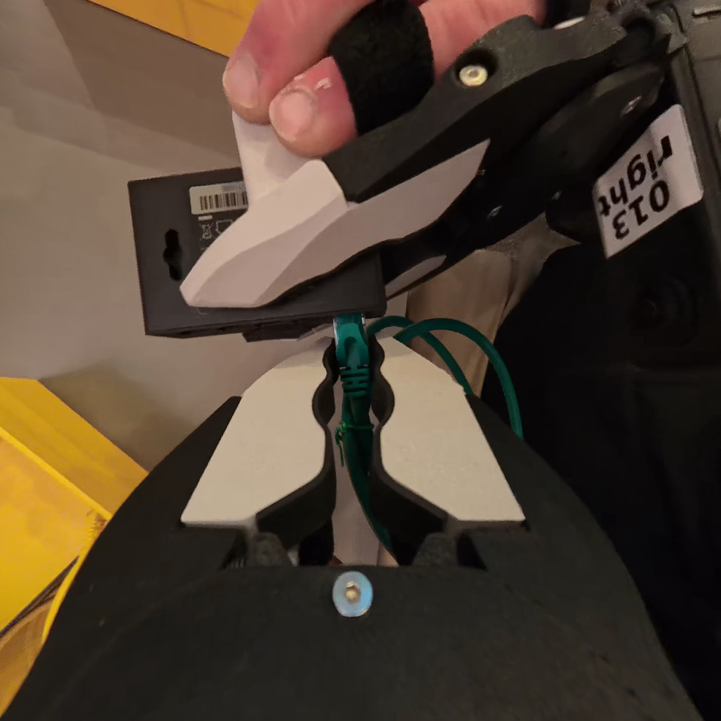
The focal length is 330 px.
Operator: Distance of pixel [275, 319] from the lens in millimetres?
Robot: 108
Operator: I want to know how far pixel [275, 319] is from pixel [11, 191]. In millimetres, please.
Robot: 341
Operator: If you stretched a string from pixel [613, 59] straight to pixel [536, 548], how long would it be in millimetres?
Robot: 116
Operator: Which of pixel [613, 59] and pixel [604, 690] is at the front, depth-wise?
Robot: pixel [604, 690]
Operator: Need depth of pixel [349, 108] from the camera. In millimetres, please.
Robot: 84
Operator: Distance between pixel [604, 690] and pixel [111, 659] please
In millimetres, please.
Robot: 62
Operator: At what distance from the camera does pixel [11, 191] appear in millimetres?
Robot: 276
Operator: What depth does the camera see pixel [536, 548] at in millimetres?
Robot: 59
